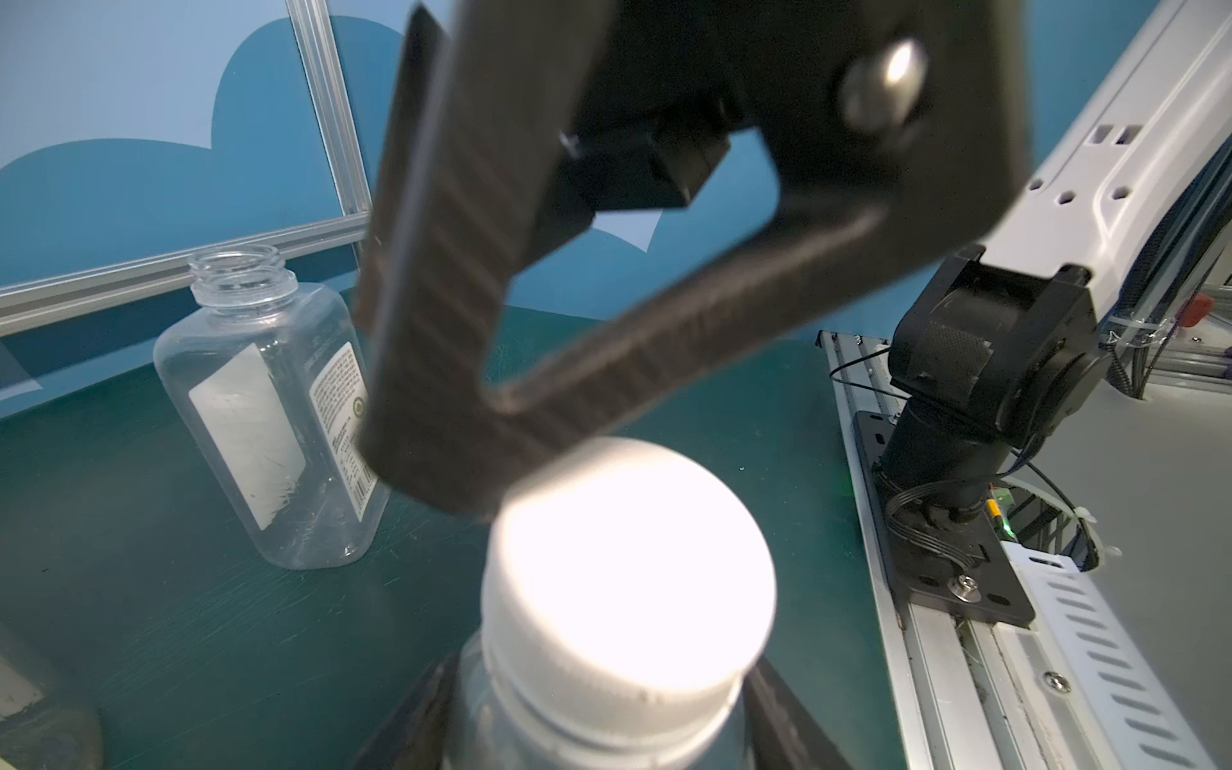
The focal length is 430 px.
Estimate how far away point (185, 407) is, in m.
0.185
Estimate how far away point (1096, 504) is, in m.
0.310
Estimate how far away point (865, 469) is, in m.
0.324
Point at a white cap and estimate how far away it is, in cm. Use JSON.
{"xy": [631, 602], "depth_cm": 6.0}
